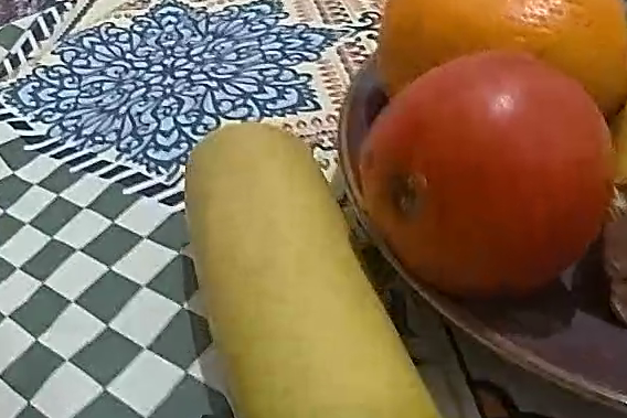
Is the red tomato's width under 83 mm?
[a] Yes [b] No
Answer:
[a] Yes
